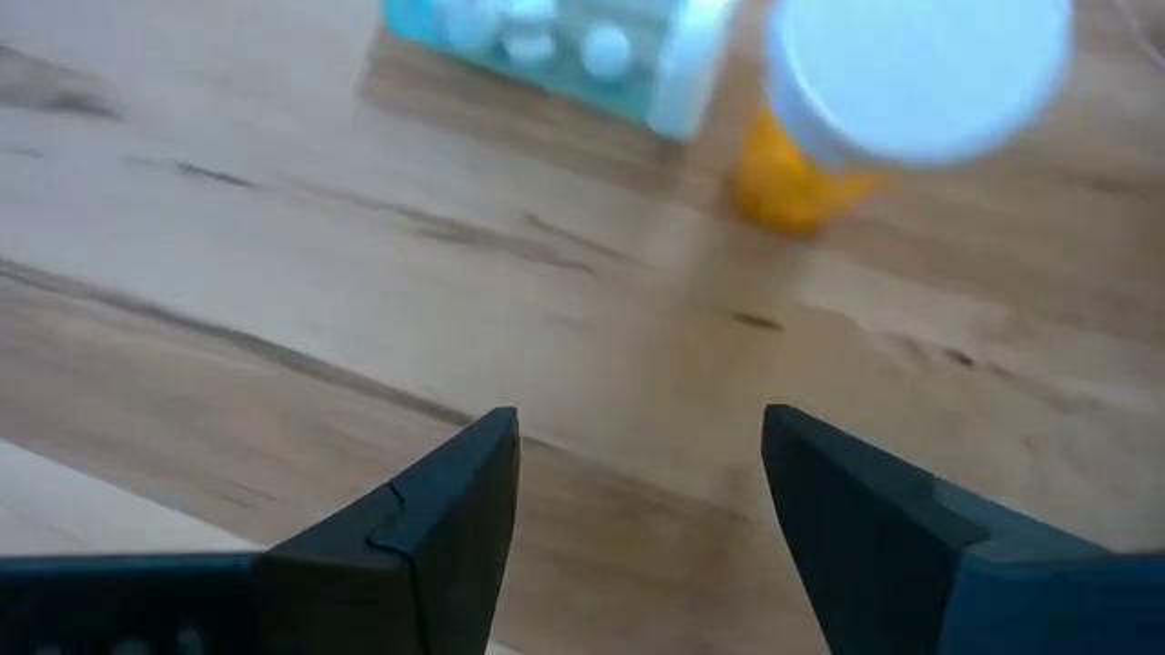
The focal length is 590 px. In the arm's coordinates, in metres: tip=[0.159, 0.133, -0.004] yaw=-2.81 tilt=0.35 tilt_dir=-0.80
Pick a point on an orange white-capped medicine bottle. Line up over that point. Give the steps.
Orange white-capped medicine bottle: pixel (907, 80)
Going straight down, the gripper lands at: (654, 416)
Offset right in the image ≈ 0.027 m
Offset up in the image ≈ 0.044 m
Image right, in the arm's axes = (cos(yaw), sin(yaw)) = (cos(-2.81), sin(-2.81)) = (-0.946, -0.326)
Image up, in the arm's axes = (-sin(yaw), cos(yaw)) = (0.326, -0.946)
Move = offset right × image right + offset up × image up = 0.027 × (-0.946, -0.326) + 0.044 × (0.326, -0.946) = (-0.011, -0.050) m
Goal = tip + move = (0.159, 0.133) + (-0.011, -0.050) = (0.148, 0.083) m
Distance to move = √((-0.011)² + (-0.050)²) = 0.051 m
Already lined up (within 0.02 m)? 0.051 ≥ 0.02, so no
